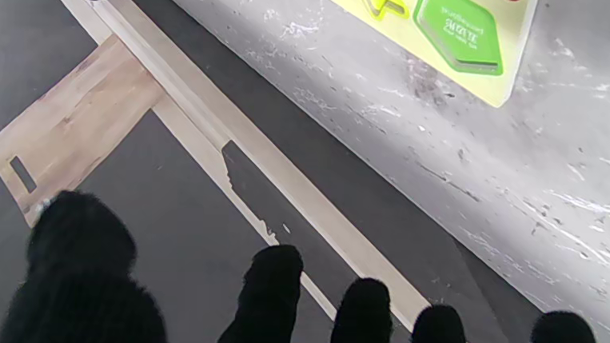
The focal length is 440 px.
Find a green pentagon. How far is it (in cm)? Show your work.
Pixel: (456, 26)
Edges: (415, 8), (502, 57)
Apparent size = √((502 - 415)² + (57 - 8)²) = 100 px
True size ≈ 4.4 cm
Depth = focal length · true size / apparent size = 440 · 4.4 / 100 = 19.4 cm
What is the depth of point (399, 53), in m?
0.23
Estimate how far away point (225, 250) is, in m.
0.54
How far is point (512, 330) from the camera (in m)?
0.45
